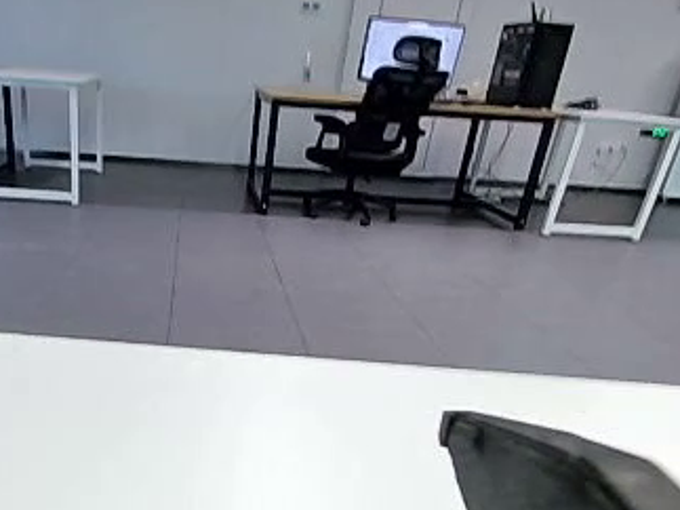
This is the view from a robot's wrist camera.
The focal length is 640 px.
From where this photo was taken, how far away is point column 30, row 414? ~31.2 cm
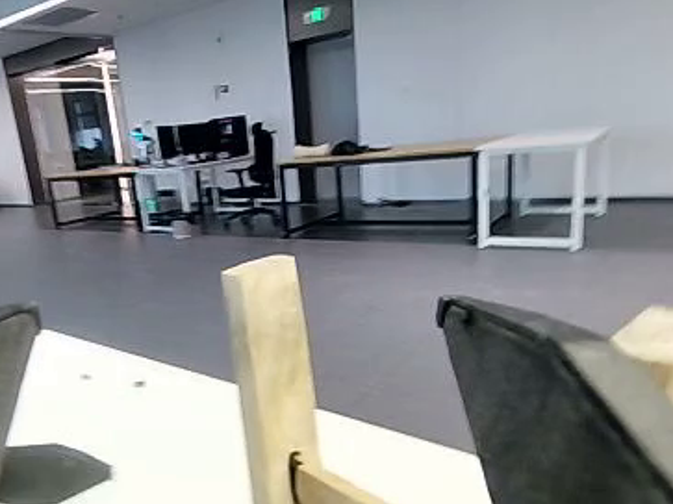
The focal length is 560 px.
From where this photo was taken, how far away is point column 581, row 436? ~6.7 cm
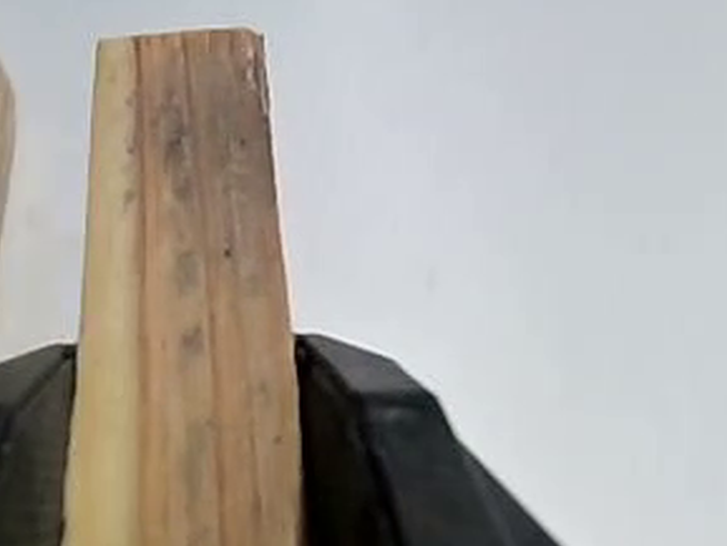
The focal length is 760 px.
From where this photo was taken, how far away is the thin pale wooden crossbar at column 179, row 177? ~11.0 cm
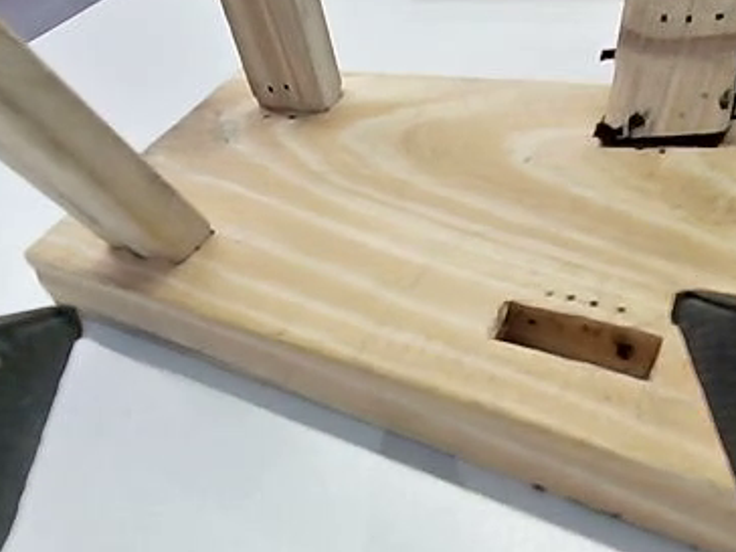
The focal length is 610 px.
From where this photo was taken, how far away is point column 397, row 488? ~16.3 cm
